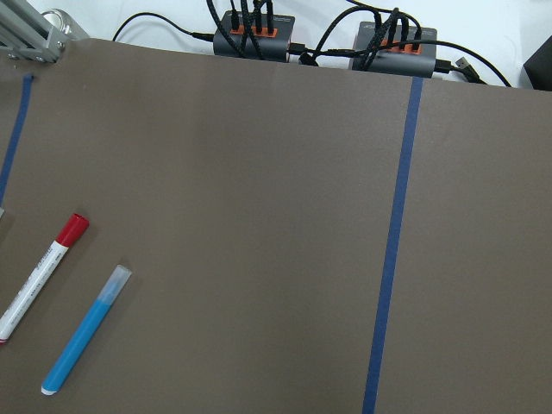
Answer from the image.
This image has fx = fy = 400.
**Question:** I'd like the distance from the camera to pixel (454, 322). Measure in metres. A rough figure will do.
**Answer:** 0.35 m, roughly.

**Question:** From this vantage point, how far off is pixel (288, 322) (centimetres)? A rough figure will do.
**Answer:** It's 36 cm away.

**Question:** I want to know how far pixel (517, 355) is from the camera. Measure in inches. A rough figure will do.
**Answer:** Estimated at 13 in.

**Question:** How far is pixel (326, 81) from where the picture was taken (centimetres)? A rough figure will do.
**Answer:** 40 cm.

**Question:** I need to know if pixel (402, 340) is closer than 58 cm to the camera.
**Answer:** yes

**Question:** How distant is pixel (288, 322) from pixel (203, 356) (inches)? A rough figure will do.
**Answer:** Roughly 3 in.

